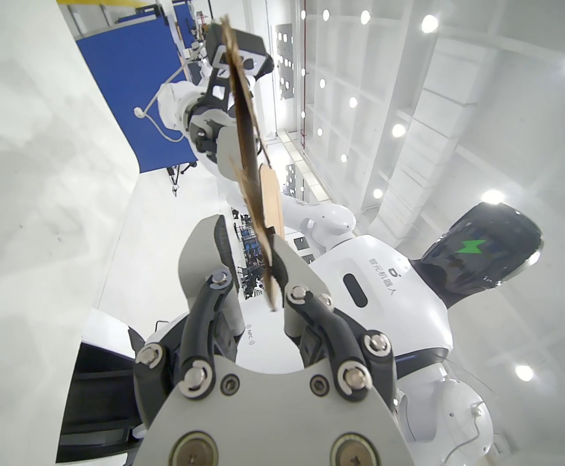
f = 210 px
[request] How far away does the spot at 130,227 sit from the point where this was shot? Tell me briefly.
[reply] About 5.4 feet.
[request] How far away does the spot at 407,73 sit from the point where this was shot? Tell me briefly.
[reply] About 10.2 feet.
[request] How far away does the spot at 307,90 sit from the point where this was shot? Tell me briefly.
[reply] About 19.8 feet.
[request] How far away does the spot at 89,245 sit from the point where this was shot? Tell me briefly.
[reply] About 1.1 feet.
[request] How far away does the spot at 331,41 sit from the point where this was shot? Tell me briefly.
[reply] About 14.8 feet.
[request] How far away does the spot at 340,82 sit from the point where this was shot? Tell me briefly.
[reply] About 14.8 feet.
